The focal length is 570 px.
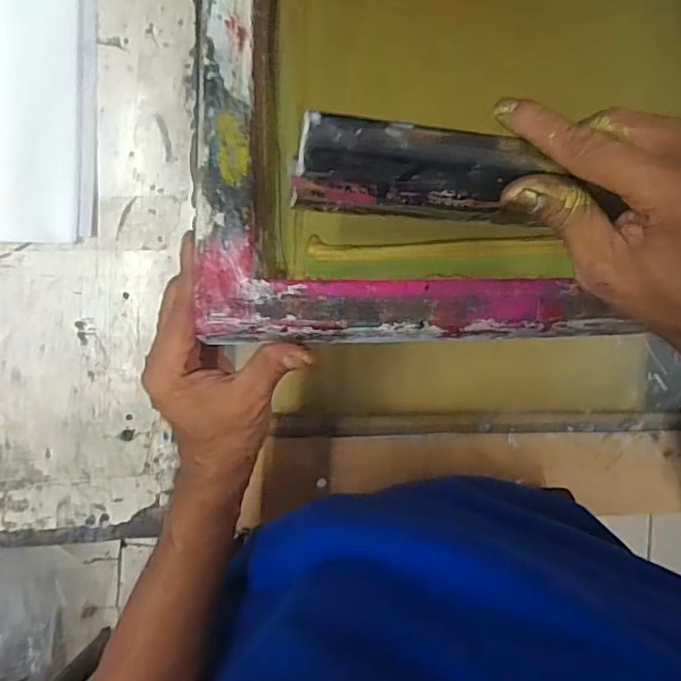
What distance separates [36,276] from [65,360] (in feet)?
0.245

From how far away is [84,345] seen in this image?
1.679 feet

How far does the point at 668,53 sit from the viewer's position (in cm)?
37.5

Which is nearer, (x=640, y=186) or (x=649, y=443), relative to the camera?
(x=640, y=186)

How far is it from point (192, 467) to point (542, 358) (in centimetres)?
31.6

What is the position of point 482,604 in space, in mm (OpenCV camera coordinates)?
(65, 116, 266)

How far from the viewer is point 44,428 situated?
1.704 feet

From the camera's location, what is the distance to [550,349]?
0.516 m

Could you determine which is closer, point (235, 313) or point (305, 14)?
point (235, 313)

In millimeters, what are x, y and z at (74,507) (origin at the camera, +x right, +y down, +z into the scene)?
(-216, 134, 525)

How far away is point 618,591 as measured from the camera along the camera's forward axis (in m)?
0.259

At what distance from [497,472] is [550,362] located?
0.111 meters

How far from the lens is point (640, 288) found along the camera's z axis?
0.767ft

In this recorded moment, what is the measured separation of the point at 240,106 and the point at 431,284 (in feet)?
0.514

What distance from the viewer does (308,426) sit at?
1.690 feet

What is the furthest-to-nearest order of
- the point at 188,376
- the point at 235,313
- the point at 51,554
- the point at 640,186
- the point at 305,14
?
the point at 51,554
the point at 305,14
the point at 188,376
the point at 235,313
the point at 640,186

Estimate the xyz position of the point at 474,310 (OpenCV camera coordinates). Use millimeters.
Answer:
(75, -18, 312)

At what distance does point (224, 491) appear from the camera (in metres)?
0.381

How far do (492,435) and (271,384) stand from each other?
25.8 centimetres

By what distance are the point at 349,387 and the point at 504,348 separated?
151mm

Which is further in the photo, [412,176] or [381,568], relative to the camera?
[381,568]

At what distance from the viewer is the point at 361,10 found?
1.283 ft

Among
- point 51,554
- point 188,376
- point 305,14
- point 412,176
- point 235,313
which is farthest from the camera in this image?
point 51,554
